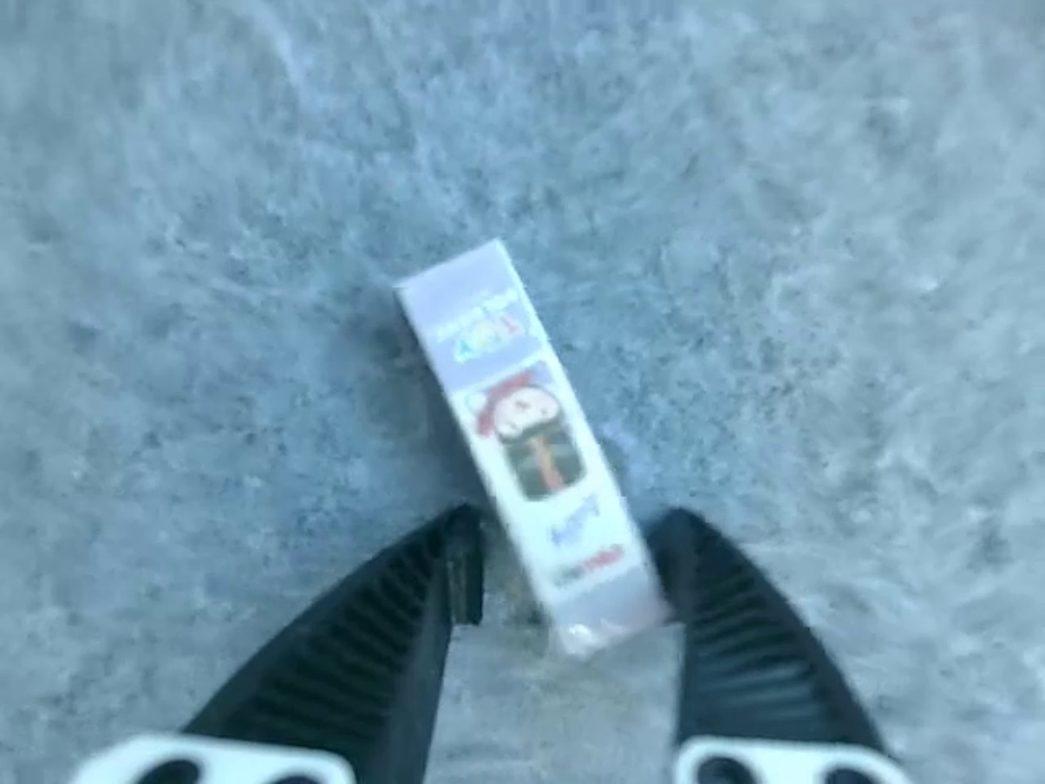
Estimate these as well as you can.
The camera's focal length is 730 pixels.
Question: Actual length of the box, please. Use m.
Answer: approximately 0.058 m

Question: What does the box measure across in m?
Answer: approximately 0.016 m

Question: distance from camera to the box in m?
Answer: approximately 0.101 m

